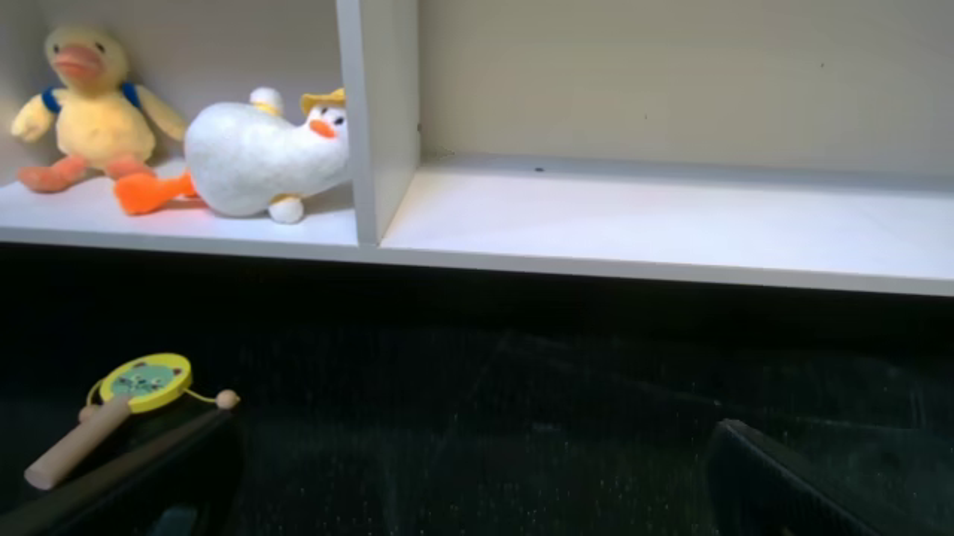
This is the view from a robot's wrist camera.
> What direction should the gripper shift laterally to get closer to the white duck?
left
> So, is the drum currently right of my fingers?
no
> In this photo, would you say the white duck is down or up from the drum?
up
